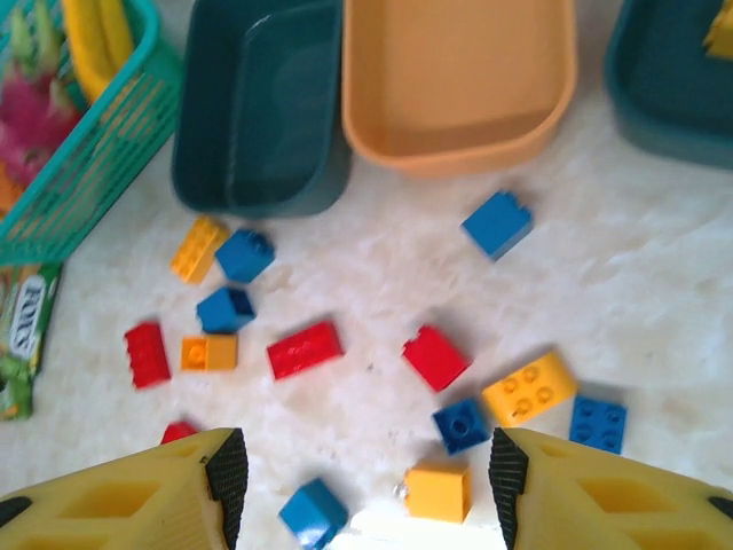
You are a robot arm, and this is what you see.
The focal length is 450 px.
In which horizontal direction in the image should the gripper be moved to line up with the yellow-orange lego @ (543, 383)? Right
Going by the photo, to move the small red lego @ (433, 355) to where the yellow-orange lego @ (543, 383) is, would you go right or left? Right
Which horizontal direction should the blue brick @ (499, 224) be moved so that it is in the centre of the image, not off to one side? Left
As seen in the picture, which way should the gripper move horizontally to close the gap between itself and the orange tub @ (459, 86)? Right
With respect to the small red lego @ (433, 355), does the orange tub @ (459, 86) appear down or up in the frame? Up
